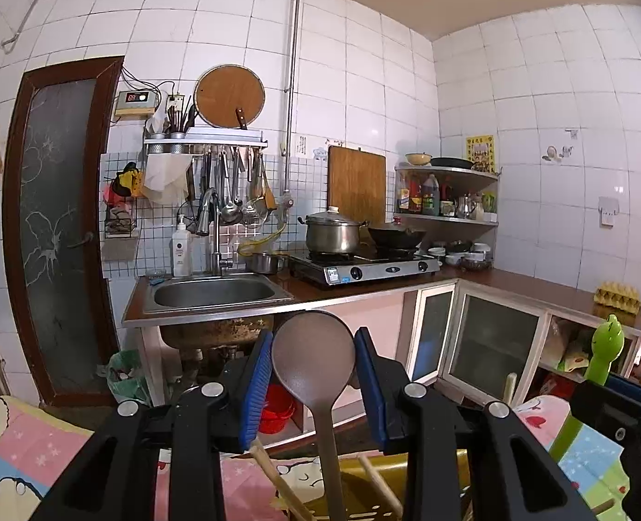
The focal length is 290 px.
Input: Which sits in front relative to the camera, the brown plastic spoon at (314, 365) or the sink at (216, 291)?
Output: The brown plastic spoon.
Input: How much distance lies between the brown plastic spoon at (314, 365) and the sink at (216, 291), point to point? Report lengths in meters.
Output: 1.044 m.
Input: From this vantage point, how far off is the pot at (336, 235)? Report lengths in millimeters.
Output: 1222 mm.
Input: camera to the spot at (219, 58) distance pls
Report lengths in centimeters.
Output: 116.7 cm.
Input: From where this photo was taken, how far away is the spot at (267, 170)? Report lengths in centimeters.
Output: 141.9 cm.
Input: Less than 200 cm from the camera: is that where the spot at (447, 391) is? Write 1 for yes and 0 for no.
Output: 1
